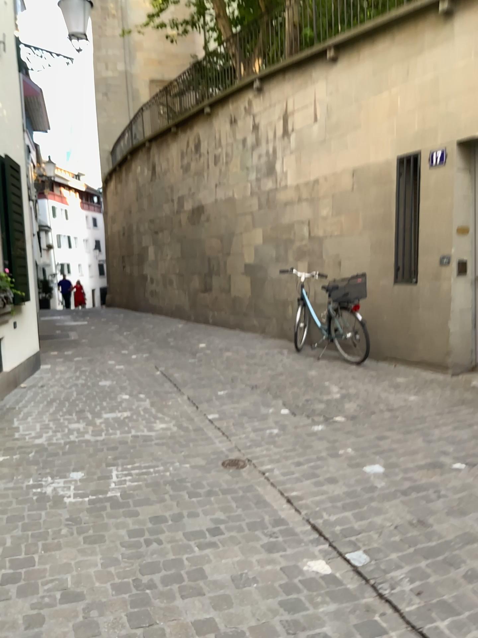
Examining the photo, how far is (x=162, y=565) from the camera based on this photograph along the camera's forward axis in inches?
92.1

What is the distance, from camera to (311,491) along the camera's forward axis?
3145mm

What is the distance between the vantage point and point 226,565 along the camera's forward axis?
2.36 metres

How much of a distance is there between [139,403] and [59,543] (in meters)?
2.46

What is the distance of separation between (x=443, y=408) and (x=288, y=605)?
259 cm

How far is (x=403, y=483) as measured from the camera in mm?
3172

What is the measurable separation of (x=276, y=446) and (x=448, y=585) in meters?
1.86

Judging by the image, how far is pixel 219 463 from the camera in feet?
11.9

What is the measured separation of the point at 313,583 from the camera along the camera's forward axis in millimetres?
2229

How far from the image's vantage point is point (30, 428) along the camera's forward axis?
164 inches

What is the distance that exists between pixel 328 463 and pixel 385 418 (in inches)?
34.1

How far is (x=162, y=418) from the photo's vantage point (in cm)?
459

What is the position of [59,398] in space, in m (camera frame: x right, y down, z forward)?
(-1.66, 0.81, 4.97)

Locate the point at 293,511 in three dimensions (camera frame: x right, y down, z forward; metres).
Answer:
(0.30, 1.08, 2.90)

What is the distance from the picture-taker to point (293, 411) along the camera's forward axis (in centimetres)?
458

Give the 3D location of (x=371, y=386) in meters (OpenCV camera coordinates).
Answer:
(1.24, 0.69, 4.98)

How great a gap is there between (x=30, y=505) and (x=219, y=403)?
227 centimetres

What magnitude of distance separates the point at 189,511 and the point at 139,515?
0.87 feet
